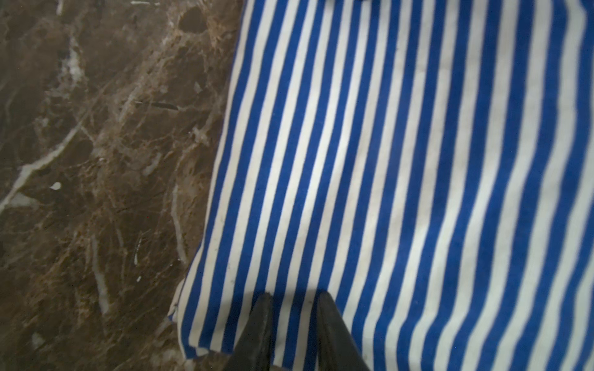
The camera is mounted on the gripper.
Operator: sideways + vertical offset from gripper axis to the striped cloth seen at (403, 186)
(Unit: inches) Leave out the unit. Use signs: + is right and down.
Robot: (1.9, -1.8)
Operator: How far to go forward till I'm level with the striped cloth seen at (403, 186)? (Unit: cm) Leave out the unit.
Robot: 2.1
